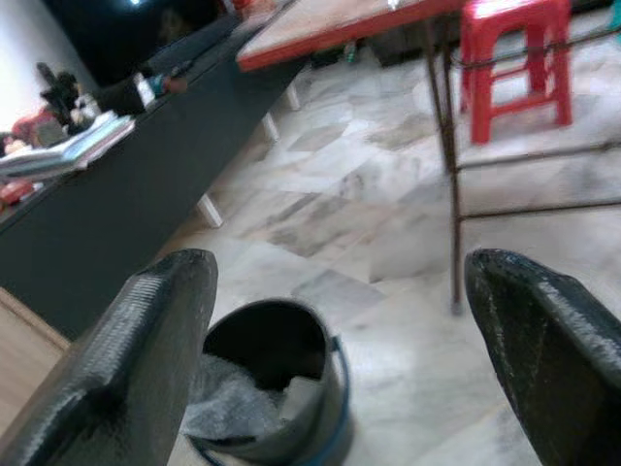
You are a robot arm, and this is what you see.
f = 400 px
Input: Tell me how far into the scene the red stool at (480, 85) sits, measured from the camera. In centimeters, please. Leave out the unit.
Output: 133.1
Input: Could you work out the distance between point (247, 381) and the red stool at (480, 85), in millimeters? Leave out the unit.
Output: 1192
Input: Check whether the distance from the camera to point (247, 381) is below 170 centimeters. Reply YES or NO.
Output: YES
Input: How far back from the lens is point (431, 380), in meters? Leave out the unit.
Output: 0.861
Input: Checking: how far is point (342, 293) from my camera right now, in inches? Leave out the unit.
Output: 44.6
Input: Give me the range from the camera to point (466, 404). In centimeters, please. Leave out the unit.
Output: 80.6
